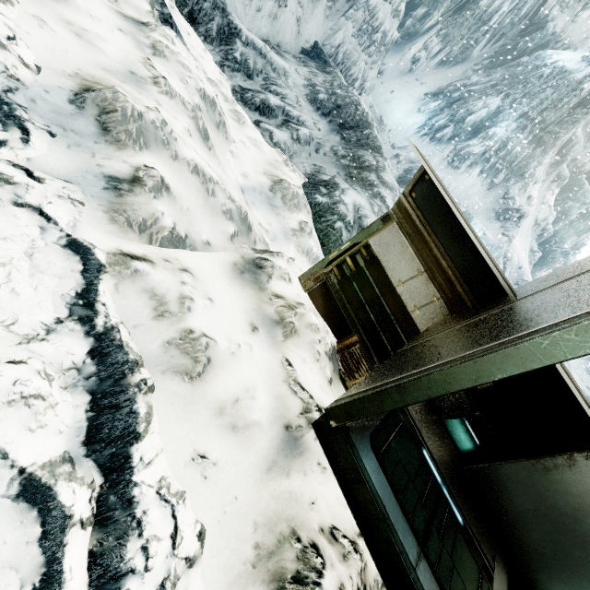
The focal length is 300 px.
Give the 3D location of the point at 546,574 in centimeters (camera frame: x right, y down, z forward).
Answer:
(260, 290, 305)

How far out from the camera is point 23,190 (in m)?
3.24

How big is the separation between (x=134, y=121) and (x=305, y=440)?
5.58 m

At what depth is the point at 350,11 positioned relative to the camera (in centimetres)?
1770

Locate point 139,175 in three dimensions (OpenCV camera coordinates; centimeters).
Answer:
(-234, -180, 444)

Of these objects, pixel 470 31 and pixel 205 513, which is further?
pixel 470 31

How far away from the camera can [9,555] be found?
2.01 metres

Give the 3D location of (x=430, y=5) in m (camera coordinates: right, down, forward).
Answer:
(12.53, -26.89, 27.36)

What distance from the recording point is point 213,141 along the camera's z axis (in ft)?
24.7

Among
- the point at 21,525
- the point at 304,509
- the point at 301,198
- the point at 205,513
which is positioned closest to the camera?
the point at 21,525

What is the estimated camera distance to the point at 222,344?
420 centimetres

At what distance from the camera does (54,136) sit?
156 inches

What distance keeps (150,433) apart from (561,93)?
3573cm

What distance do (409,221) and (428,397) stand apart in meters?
3.88

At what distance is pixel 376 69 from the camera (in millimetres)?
20547

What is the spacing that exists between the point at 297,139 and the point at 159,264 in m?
9.68

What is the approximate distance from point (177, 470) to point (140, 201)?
3597 millimetres

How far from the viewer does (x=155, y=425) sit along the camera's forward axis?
10.3 feet

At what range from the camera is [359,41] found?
720 inches

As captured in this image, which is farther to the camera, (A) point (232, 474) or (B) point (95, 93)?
(B) point (95, 93)

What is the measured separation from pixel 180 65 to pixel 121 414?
26.8 ft

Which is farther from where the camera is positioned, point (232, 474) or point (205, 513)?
point (232, 474)

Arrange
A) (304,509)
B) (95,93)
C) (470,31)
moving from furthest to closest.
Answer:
(470,31)
(95,93)
(304,509)
